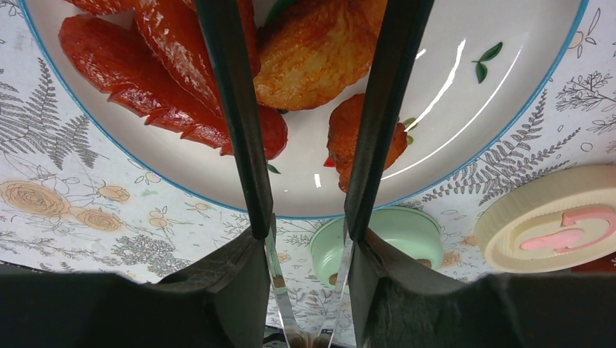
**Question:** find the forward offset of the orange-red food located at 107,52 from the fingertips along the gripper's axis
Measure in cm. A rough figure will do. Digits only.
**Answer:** 2

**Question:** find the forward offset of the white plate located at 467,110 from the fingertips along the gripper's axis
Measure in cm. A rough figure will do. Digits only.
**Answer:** 5

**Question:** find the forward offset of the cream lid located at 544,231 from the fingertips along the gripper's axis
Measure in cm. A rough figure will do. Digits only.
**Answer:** 3

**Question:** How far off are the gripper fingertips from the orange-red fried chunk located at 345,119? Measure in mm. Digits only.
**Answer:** 48

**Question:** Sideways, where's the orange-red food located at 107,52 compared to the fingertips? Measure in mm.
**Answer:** left 70

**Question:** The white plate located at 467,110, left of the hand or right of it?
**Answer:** right

